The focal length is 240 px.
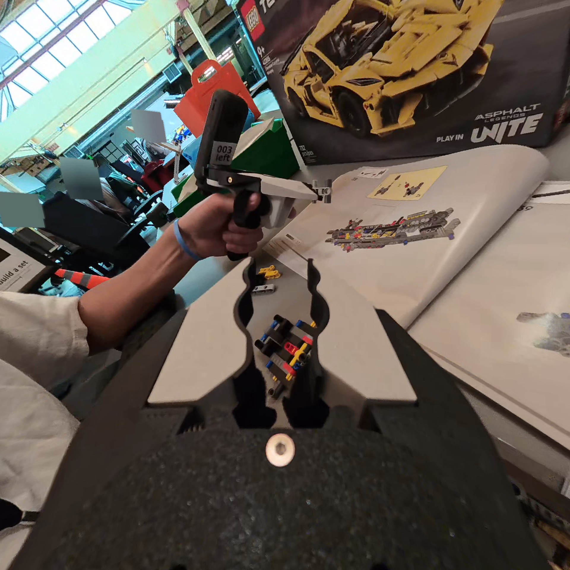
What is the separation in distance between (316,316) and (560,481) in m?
0.14

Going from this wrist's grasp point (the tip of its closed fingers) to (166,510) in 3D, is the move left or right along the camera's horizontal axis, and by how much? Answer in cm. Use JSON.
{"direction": "left", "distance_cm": 2.0}

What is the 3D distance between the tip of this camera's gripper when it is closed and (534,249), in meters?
0.18

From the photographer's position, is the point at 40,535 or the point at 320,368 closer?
the point at 40,535

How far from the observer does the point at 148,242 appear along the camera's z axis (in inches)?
87.33

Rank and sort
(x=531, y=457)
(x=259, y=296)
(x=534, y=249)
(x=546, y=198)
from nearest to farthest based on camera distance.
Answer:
(x=531, y=457)
(x=534, y=249)
(x=546, y=198)
(x=259, y=296)

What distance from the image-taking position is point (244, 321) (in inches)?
4.07

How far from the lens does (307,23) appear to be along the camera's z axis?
12.04 inches

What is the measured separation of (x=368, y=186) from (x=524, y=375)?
28.5 cm

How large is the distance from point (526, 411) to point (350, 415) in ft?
0.45

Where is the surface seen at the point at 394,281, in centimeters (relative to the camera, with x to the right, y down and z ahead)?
(9.6, -0.3, 21.0)

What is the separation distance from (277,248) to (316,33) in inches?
10.97

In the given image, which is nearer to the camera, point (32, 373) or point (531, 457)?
point (531, 457)

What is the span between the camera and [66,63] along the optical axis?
4.50 metres

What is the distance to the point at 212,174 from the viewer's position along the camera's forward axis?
286 millimetres

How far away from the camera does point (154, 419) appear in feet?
0.19

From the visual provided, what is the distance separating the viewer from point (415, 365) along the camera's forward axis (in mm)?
72

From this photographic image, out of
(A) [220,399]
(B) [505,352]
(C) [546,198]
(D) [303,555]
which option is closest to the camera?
(D) [303,555]

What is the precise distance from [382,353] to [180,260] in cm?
35.1

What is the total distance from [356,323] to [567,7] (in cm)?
28.8

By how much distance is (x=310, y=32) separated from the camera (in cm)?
31.1

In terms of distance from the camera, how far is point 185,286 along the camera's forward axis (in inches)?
18.11

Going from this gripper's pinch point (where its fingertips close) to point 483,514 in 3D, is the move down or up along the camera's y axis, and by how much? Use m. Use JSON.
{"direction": "down", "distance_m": 0.058}

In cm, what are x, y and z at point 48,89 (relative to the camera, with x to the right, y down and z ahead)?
(-445.8, -368.0, 450.8)

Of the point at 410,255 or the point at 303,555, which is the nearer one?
the point at 303,555

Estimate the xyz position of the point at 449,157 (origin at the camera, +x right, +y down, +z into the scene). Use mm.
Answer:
(175, -136, 255)

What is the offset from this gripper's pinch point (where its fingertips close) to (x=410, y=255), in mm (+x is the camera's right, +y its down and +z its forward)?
(114, -11, 63)
